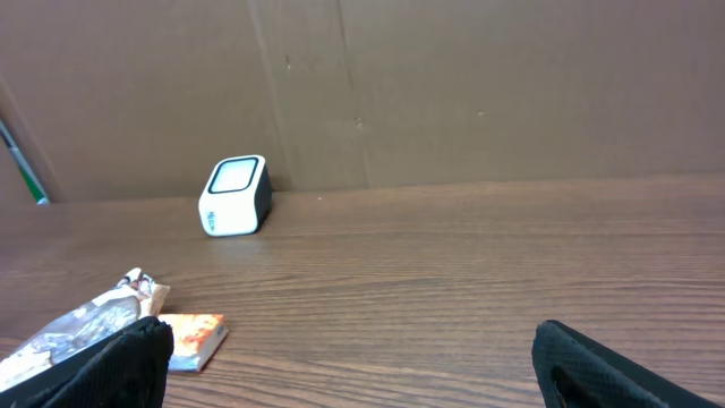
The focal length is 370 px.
[request] the point at (549, 85) further than 280 mm from cam
Return a boolean.
[reply] true
[request] How much farther away does the point at (73, 117) sit than the point at (607, 103) (millimeters)?
[reply] 260
[request] From where the camera stands, is the point at (696, 330) or the point at (468, 179) closer?
[reply] point at (696, 330)
[request] how far apart the point at (607, 103) and the point at (338, 365)
Use millimeters.
[reply] 502
[request] The point at (351, 227) — depth (millimeters)?
[reply] 537
